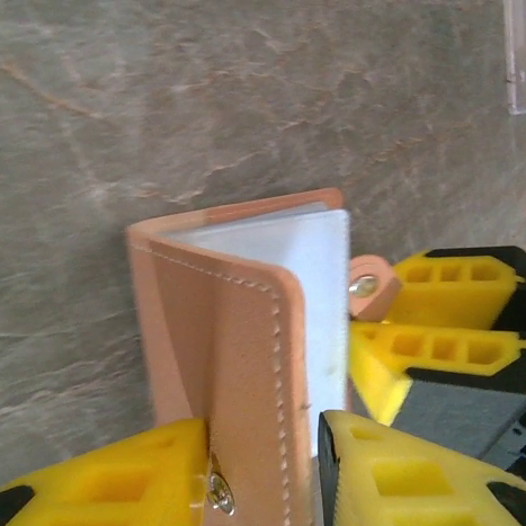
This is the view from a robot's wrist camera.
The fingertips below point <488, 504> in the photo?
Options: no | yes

no

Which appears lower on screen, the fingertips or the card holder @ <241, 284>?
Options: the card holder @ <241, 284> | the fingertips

the fingertips

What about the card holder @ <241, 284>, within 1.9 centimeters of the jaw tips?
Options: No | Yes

No

